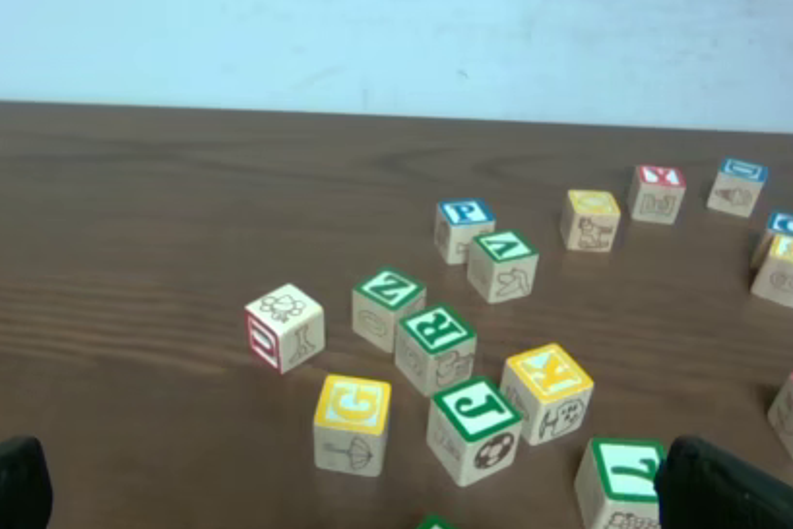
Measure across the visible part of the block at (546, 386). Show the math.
True size ≈ 4.1 cm
Edges: (531, 352), (568, 433)
Size in pixels = sqrt((568 - 531)^2 + (433 - 352)^2) = 89 px
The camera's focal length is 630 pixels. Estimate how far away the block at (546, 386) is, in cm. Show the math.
Depth = focal length * true size / size in pixels = 630 * 4.1 / 89 = 29.0 cm
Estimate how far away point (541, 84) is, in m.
0.57
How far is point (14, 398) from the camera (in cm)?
31.4
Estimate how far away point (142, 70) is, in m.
0.60
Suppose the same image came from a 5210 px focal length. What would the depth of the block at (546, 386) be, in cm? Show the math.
Depth = focal length * true size / size in pixels = 5210 * 4.1 / 89 = 240.0 cm
